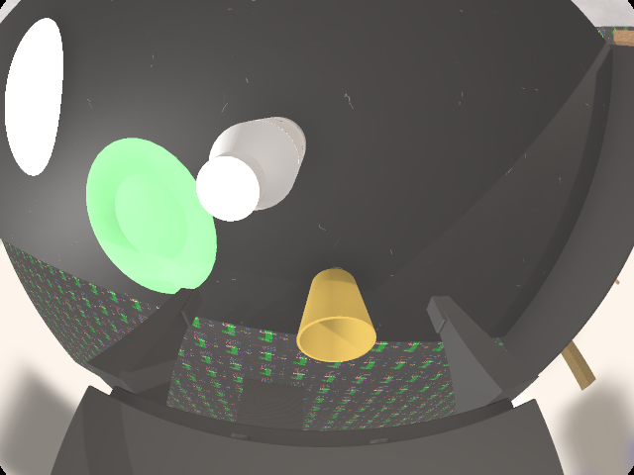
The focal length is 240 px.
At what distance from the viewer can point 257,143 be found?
112 millimetres

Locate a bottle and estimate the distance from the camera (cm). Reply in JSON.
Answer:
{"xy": [242, 174], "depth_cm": 9.5}

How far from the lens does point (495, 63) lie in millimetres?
156

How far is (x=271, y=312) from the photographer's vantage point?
32.2 cm

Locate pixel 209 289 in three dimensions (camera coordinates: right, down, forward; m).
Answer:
(-0.147, 0.071, 0.305)

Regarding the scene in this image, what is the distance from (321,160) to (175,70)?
0.177 meters

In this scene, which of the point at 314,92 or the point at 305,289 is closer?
the point at 314,92

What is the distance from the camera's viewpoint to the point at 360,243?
265mm

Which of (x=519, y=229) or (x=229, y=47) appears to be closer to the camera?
(x=229, y=47)

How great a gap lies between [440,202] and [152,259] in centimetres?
36.6

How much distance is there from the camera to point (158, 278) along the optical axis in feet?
0.924

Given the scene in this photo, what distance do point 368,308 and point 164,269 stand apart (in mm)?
280

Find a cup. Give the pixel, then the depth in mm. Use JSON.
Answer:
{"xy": [335, 333], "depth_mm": 267}

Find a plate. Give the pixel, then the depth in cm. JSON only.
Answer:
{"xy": [150, 216], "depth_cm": 24.6}

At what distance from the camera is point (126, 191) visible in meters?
0.229

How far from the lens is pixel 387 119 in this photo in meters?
0.199

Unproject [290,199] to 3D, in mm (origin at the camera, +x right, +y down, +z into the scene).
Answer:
(-26, -38, 241)

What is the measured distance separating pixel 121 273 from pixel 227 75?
33.5 centimetres

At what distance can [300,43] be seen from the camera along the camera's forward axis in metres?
0.165

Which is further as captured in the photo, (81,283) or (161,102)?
(81,283)
